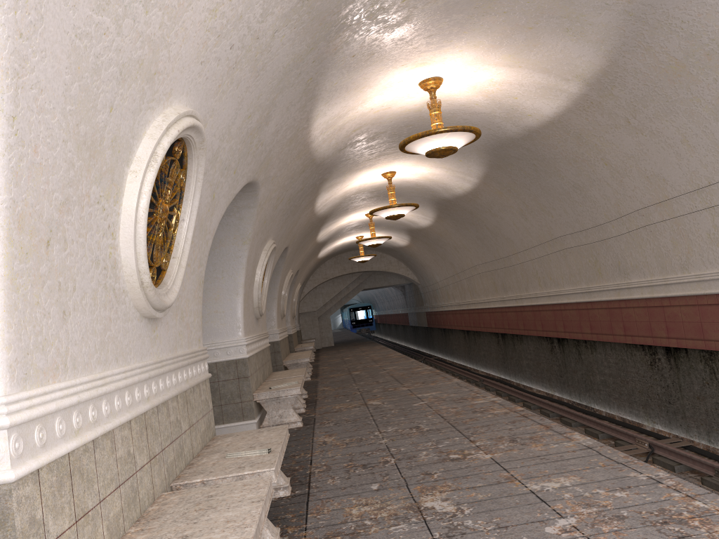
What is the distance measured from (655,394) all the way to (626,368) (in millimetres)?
821

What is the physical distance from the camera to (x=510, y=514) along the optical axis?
377 cm

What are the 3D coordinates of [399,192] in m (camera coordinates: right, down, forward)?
(0.93, -1.80, 14.56)

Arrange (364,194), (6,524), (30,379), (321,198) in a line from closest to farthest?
(6,524), (30,379), (321,198), (364,194)

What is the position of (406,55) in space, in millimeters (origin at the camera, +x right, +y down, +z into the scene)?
(504, -2273, 6619)

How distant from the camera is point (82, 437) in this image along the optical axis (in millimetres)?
2427

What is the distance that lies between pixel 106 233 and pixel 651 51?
542 centimetres

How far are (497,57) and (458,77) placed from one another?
0.69m

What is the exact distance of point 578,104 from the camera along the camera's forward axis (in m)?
7.57

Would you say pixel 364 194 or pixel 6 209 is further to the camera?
pixel 364 194

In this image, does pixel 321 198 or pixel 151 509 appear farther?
pixel 321 198

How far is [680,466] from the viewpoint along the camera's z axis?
23.8 ft

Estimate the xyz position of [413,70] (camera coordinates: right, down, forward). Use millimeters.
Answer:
(623, -2280, 7131)

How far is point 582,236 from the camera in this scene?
33.7ft

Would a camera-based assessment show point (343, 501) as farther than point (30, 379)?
Yes

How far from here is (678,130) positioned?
672 cm

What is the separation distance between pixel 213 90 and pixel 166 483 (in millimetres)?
2383

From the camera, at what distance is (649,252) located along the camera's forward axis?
8487 millimetres

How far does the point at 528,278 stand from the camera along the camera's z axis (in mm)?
13511

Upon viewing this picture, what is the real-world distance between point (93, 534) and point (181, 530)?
1.29ft

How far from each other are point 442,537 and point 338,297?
81.0ft

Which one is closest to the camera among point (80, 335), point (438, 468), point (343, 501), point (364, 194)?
point (80, 335)

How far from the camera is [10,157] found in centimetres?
195
